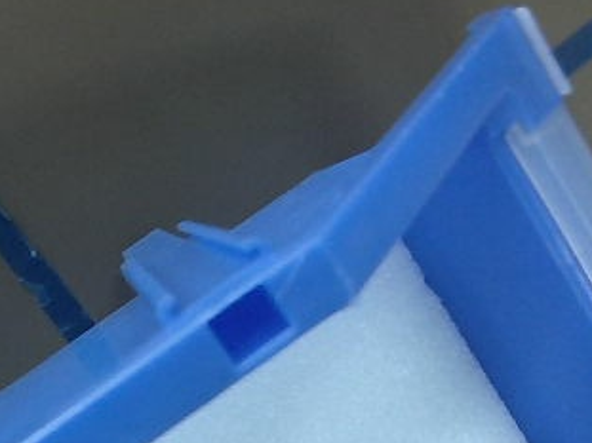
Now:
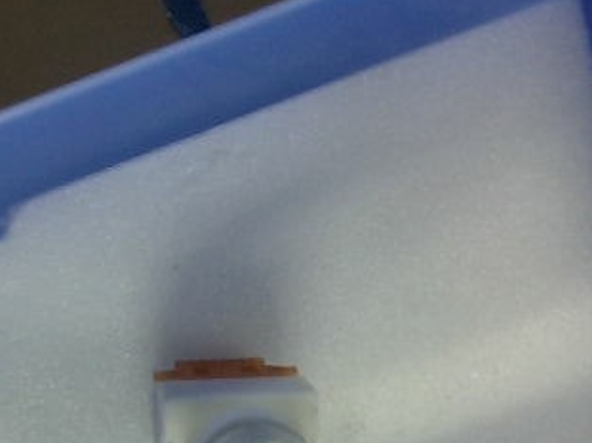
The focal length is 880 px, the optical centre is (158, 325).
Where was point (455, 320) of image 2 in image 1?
out of view
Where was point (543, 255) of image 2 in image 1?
[410, 414]
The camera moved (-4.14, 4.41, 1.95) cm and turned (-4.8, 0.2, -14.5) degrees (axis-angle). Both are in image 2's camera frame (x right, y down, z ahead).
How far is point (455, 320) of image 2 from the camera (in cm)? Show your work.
In image 1: out of view, so can't triangulate
Depth: about 26.0 cm
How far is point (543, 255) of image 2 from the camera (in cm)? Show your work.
In image 1: (410, 414)
Lens distortion: small
Corrected for the turn = (410, 414) rotated by (4.8, -0.2, 14.5) degrees = (384, 400)
Parallax in x = 384 - 543 = -159 px
Pixels from centre = 384 - 158 = 226 px
Depth = (focal length * move right - pixels from centre * move ahead) / parallax = (880 * (-4.14) - 226 * 1.95) / (-159) = (-3643.2 - 440.7) / (-159) = -4083.9 / (-159) = 25.7 cm
